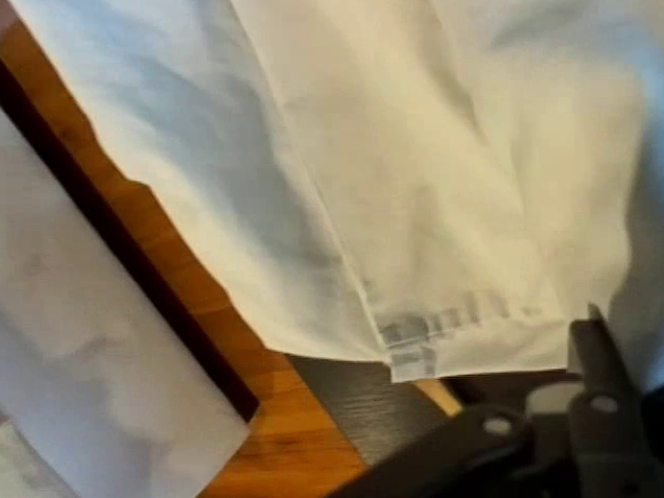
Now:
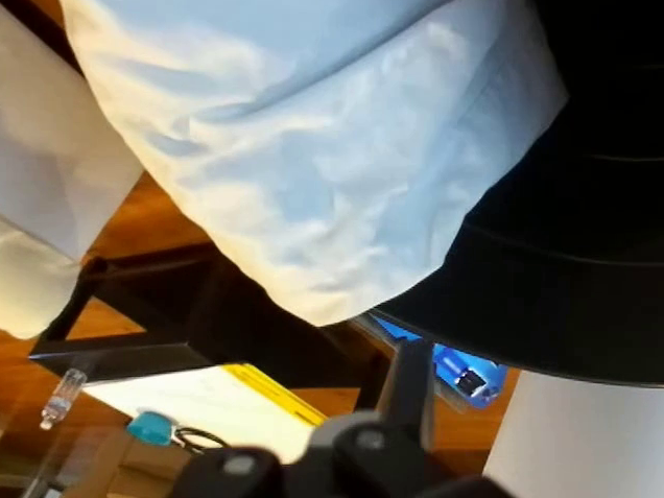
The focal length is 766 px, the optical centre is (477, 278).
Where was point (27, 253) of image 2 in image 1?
out of view
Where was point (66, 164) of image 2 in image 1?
[159, 449]
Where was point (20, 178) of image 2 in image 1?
[111, 462]
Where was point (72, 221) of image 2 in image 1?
out of view
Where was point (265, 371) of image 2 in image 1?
out of view
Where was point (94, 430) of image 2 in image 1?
out of view
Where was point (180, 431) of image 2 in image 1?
out of view
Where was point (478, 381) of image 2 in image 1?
out of view
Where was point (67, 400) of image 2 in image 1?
out of view
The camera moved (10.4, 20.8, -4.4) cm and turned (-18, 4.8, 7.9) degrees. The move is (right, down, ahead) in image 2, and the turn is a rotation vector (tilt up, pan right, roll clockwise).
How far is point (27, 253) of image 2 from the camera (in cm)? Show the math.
In image 1: out of view, so can't triangulate
Depth ≈ 160.0 cm
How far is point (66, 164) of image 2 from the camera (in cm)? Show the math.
In image 1: (159, 449)
Lens distortion: small
Corrected for the turn = (159, 449) rotated by (18, -4.8, -7.9) degrees = (102, 255)
Disparity in y = 255 − 164 = 91 px
Pixels from centre = 255 − 278 = -23 px
Depth = (focal length × move down − pixels from centre × move ahead) ÷ disparity = (766 × 20.8 − (-23) × (-4.4)) ÷ 91 = (15932.8 − 101.2) ÷ 91 = 15831.6 ÷ 91 = 174.0 cm
